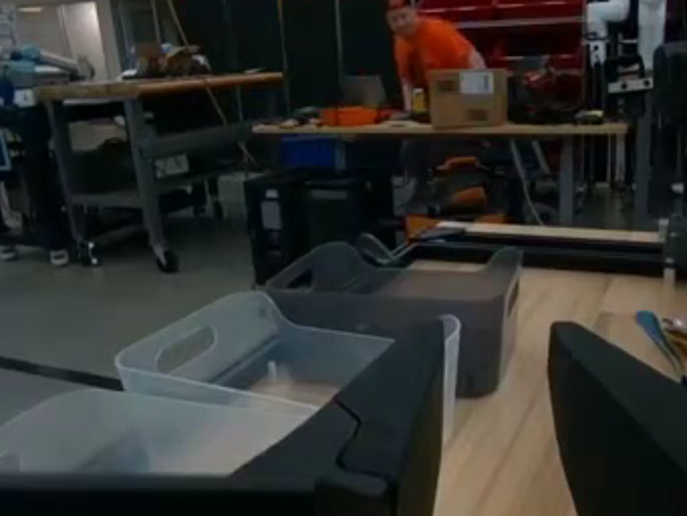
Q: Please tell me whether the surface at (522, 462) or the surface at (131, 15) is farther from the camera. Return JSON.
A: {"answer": "surface at (131, 15)"}
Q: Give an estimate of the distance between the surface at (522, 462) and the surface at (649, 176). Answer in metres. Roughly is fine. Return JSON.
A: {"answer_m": 2.4}
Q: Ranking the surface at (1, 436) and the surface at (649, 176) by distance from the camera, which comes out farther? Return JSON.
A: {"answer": "surface at (649, 176)"}
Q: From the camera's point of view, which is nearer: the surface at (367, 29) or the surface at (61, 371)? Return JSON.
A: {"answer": "surface at (61, 371)"}
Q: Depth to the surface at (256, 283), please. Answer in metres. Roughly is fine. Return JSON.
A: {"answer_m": 3.5}
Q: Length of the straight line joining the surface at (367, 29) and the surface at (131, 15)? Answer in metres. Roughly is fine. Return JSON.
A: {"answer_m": 2.1}
